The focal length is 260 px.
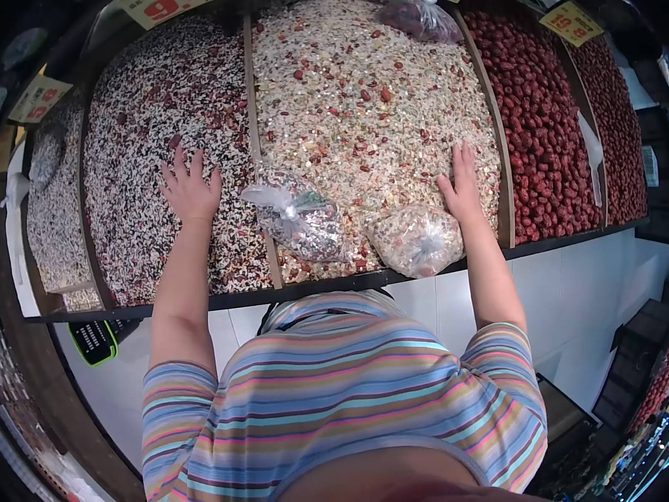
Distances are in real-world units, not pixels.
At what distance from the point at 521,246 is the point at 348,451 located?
563 mm

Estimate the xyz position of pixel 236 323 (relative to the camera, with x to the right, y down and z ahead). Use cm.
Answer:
(-54.8, 40.3, 133.2)

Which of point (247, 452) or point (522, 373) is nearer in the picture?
point (247, 452)

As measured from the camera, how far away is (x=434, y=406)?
0.599ft

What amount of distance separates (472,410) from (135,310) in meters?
0.660

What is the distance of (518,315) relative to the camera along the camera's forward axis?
33.2cm

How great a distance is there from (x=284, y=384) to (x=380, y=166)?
360 mm

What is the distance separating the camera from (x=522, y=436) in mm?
135

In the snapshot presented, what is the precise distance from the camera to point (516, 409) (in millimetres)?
163

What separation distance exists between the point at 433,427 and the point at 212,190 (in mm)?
470

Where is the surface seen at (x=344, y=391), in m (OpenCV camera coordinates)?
(0.009, 0.125, 0.205)

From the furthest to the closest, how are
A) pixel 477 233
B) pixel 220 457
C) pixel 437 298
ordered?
pixel 437 298, pixel 477 233, pixel 220 457

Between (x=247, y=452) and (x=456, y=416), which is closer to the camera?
(x=247, y=452)

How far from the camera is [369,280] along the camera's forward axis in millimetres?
475

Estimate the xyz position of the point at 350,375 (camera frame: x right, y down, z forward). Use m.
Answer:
(0.015, 0.117, 0.222)

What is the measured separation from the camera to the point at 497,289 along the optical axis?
0.356m

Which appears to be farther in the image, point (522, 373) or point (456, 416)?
point (522, 373)

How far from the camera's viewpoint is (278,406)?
0.189 metres

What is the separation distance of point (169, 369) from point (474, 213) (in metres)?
0.508

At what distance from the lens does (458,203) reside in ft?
1.367

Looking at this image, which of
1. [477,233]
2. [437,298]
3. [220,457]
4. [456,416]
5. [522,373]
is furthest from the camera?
[437,298]

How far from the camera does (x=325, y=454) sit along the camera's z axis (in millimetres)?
148

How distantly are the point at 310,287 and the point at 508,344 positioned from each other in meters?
0.353
